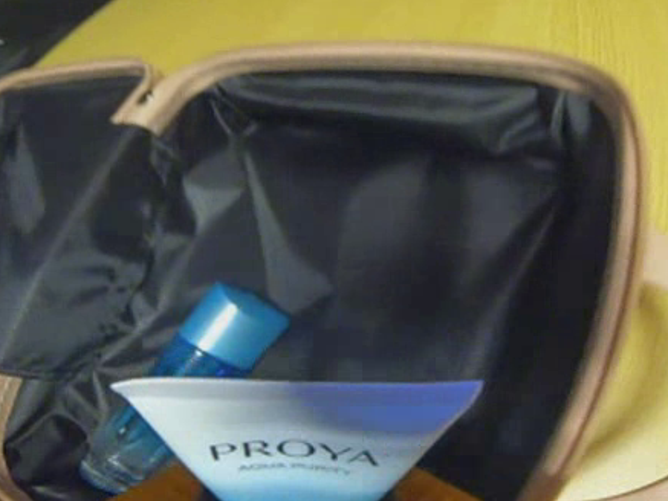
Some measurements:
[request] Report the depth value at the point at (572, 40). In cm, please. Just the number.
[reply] 29.6
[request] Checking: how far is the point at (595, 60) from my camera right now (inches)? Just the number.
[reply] 11.2
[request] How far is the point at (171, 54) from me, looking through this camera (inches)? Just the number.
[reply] 15.3
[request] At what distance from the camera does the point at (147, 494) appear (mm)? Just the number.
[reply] 102
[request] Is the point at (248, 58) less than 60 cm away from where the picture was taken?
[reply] Yes.
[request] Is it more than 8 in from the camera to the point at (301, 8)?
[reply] Yes.
